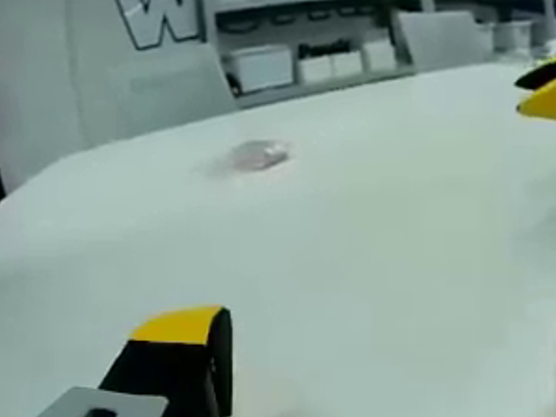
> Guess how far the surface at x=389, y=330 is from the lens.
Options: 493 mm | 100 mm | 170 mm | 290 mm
170 mm
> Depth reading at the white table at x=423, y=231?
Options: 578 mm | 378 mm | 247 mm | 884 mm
247 mm
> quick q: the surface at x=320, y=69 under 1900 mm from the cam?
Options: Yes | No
No
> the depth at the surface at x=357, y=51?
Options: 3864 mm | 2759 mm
2759 mm
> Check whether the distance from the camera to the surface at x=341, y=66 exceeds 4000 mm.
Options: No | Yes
No
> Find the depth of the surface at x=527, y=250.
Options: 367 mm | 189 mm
189 mm
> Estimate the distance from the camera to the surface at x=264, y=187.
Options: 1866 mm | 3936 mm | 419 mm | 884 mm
419 mm
